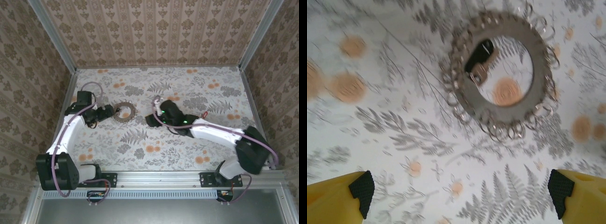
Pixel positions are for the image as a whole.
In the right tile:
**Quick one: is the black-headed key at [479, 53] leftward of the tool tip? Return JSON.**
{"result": false}

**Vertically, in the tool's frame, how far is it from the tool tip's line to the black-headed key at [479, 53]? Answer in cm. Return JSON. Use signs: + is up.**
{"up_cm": 4}

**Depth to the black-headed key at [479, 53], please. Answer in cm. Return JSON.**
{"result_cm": 21}

